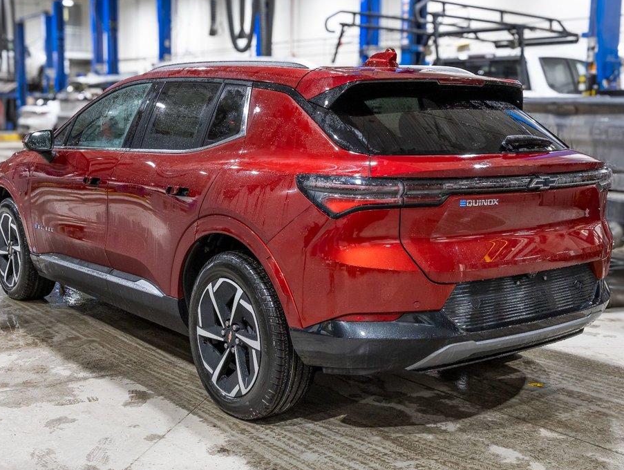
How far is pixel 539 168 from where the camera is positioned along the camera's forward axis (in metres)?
3.13

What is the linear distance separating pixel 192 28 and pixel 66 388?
30341mm

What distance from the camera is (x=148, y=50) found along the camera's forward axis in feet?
121

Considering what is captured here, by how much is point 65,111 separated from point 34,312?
19.1 meters

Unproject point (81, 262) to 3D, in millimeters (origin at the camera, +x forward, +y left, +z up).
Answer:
(4473, 1365, -161)

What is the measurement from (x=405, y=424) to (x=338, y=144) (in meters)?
1.31

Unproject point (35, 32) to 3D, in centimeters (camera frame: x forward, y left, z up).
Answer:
(4493, 1649, 1210)

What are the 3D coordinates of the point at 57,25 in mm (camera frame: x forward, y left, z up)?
(26424, 8918, 7330)

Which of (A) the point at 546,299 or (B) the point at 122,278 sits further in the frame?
(B) the point at 122,278

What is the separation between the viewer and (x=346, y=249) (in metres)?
2.82

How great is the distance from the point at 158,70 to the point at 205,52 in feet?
83.7

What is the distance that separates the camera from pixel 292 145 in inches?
124

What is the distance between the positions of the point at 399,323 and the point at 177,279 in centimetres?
125

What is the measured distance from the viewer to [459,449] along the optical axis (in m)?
3.15

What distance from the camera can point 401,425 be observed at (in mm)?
3393

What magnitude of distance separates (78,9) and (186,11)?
15.5 meters

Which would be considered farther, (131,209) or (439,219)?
(131,209)

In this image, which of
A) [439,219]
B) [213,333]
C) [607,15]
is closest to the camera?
[439,219]

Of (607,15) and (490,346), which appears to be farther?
(607,15)

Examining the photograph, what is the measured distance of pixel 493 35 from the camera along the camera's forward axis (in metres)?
19.6

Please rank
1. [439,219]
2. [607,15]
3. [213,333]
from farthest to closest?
1. [607,15]
2. [213,333]
3. [439,219]

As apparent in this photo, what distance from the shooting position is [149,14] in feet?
121

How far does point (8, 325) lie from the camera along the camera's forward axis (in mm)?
4822
